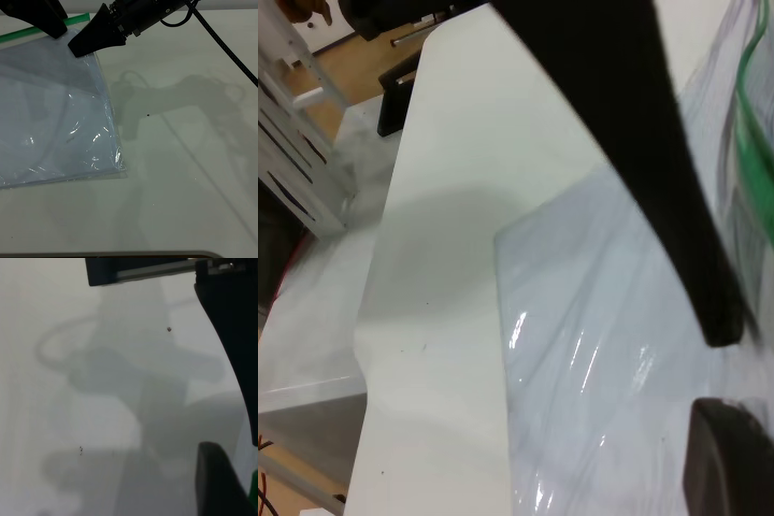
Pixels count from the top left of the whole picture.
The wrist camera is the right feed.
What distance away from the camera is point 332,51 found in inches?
113.76

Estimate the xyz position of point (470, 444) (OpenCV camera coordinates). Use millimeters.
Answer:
(-24, 97, 338)

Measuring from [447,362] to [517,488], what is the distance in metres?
0.094

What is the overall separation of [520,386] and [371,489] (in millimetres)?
98

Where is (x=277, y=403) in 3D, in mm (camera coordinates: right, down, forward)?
(-331, 203, 901)

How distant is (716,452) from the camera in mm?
102

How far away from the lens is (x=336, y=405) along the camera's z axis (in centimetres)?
86.8

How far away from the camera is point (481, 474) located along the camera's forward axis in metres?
0.325

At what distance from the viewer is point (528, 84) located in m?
0.528

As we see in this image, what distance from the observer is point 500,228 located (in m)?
0.434

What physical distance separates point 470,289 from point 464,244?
43 mm

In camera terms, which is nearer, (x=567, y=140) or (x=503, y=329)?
(x=503, y=329)

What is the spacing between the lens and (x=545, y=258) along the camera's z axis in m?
0.397

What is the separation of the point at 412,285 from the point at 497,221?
7.2 cm

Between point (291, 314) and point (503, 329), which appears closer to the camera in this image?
point (503, 329)

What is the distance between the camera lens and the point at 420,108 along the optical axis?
58.8cm

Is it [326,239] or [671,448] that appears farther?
[326,239]

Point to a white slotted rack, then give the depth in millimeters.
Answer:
(281, 140), 1080 millimeters
